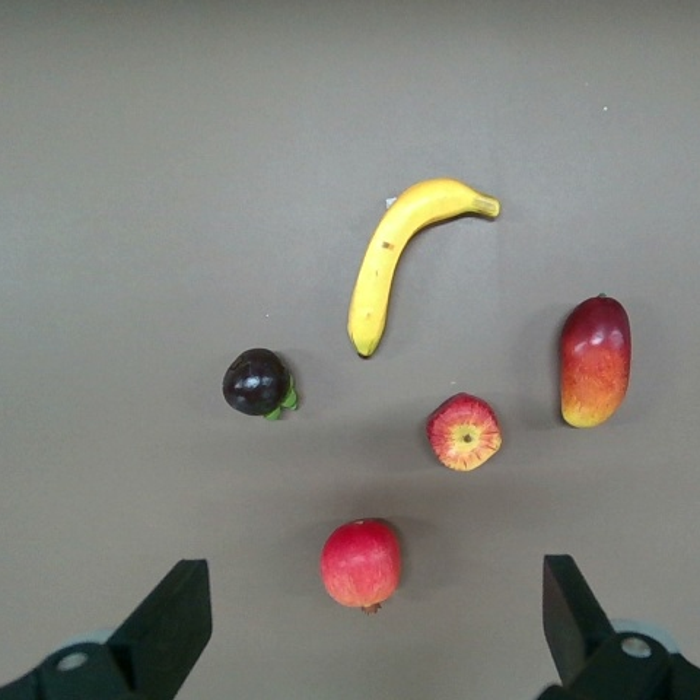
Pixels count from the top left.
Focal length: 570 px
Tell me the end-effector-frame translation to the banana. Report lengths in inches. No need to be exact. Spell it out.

One inch to the right, seven inches up, fourteen inches forward.

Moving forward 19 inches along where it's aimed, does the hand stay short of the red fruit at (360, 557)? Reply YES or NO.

NO.

